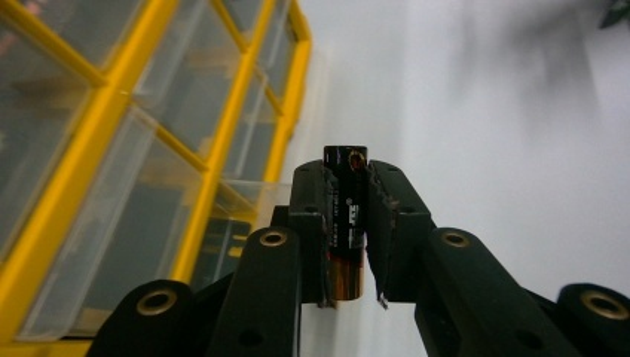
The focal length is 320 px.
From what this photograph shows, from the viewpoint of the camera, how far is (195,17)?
214mm

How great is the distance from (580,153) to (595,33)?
0.154 m

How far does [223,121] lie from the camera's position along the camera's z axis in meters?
0.265

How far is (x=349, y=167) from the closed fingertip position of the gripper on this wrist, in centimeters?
2.3

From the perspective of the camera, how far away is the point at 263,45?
314 millimetres

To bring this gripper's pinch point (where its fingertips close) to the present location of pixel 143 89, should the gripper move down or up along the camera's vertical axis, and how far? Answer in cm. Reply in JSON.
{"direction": "up", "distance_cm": 5.7}

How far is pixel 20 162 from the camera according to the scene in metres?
0.134

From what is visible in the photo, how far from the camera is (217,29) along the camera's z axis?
9.95 inches

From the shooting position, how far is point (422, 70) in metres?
0.384

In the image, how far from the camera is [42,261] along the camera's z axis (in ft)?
0.438

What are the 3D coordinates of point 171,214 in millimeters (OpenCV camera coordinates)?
(-95, 24, 213)

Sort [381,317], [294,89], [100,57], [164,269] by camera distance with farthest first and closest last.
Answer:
[294,89]
[381,317]
[164,269]
[100,57]

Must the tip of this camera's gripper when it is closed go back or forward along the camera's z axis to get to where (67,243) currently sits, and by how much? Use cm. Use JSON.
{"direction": "forward", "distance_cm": 2.9}

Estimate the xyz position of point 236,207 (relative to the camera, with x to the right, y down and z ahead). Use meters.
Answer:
(-0.075, 0.028, 0.311)

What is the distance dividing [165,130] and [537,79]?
366 millimetres

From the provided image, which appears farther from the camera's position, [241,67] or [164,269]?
[241,67]

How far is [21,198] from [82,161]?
0.026 m

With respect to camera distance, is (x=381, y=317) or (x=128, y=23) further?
(x=381, y=317)

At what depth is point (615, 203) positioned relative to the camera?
27.3cm

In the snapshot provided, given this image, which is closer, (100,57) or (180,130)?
(100,57)

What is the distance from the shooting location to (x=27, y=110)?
0.135m

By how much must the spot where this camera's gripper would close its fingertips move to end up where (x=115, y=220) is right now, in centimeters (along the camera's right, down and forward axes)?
(-10.7, 1.3, 4.3)

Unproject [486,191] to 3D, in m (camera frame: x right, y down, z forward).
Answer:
(0.162, 0.012, 0.304)

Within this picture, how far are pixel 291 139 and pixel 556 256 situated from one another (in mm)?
283

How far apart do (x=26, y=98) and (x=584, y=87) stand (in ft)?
1.449

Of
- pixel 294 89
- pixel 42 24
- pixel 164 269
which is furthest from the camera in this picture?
pixel 294 89

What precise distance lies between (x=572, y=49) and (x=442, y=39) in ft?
0.445
